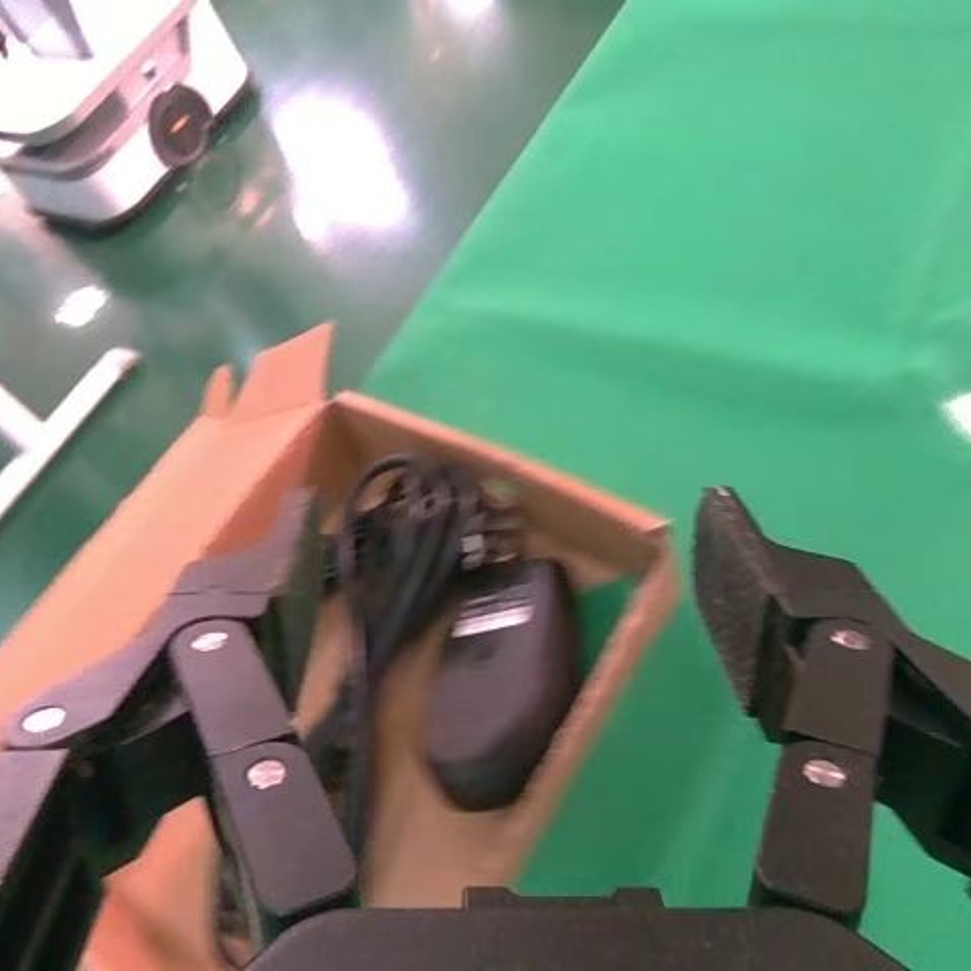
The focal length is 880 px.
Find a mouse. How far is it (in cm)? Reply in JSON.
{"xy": [502, 682], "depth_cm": 33.3}
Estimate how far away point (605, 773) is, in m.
0.338
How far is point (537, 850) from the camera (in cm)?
33.1
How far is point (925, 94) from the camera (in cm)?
47.3
